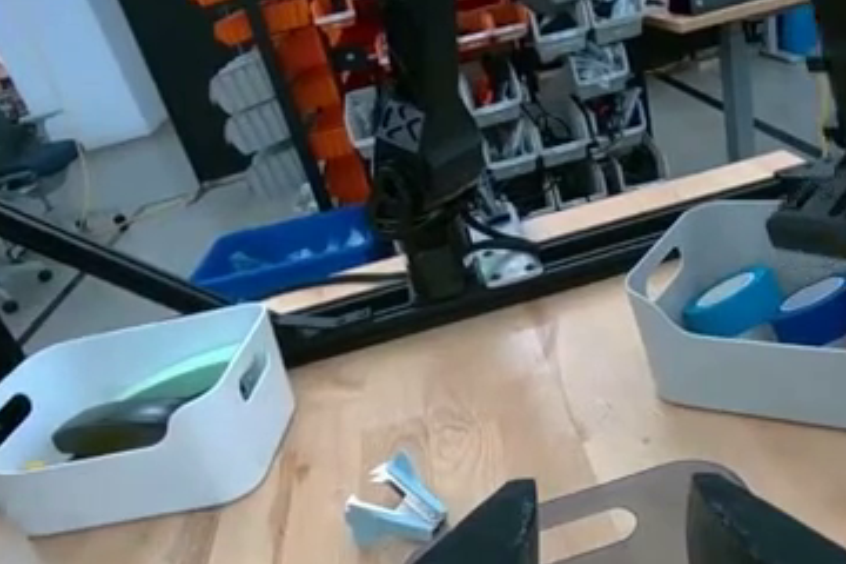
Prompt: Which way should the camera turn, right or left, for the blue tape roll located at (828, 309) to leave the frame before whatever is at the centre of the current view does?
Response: left

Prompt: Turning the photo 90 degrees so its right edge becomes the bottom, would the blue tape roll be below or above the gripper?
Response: below

